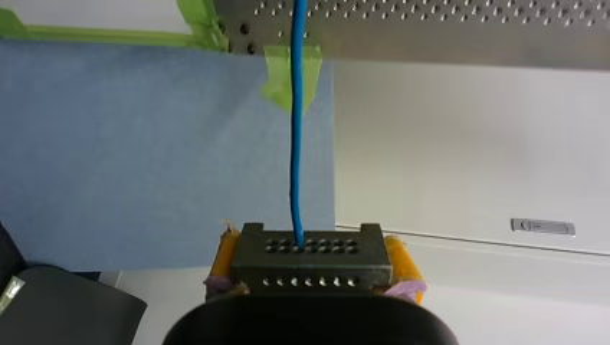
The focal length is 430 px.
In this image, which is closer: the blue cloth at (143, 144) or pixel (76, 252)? Pretty sure it's the blue cloth at (143, 144).
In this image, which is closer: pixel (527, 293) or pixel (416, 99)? Pretty sure it's pixel (416, 99).
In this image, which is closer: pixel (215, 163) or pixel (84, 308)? Pretty sure it's pixel (215, 163).
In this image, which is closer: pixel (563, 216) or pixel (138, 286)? Pretty sure it's pixel (563, 216).
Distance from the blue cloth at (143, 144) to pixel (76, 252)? Somewhere around 31.2 cm.
